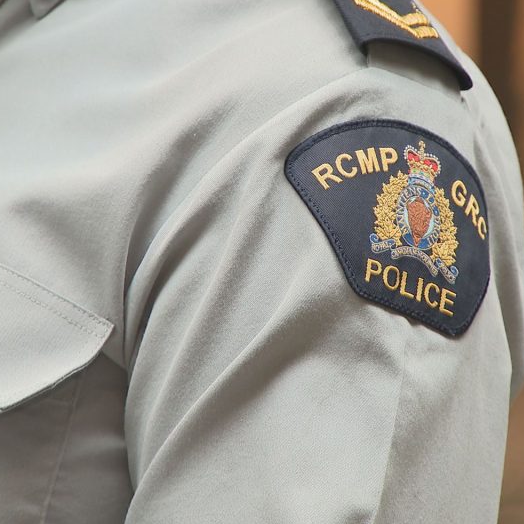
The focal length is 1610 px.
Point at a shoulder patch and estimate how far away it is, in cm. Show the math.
Location: (398, 216)
Edge pixels: (327, 130), (476, 311)
Size in pixels = √((476 - 327)² + (311 - 130)²) = 234 px
Real size ≈ 9.1 cm
Depth = focal length × real size / size in pixels = 1610 × 9.1 / 234 = 62.6 cm
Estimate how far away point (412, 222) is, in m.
0.621
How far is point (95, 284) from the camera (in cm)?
63.4
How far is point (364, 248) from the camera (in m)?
0.610
